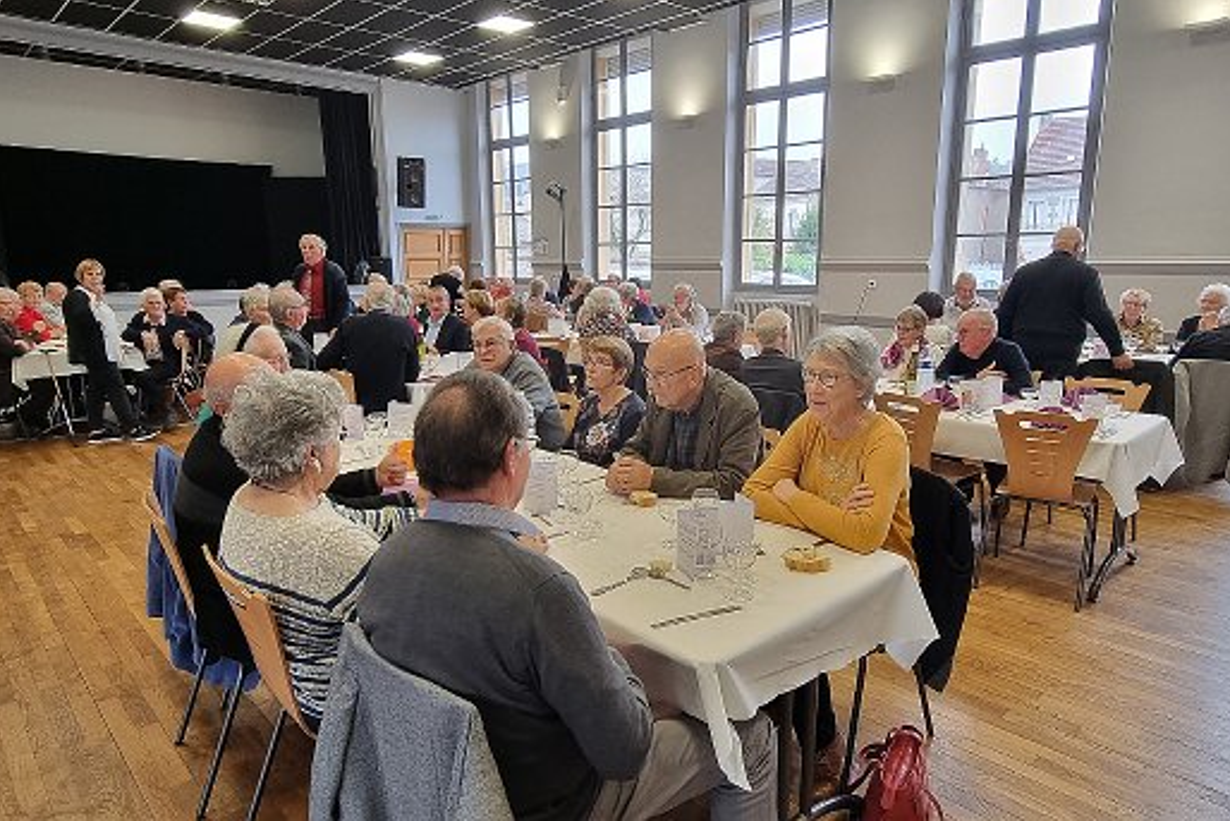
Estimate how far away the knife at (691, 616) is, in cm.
174.2
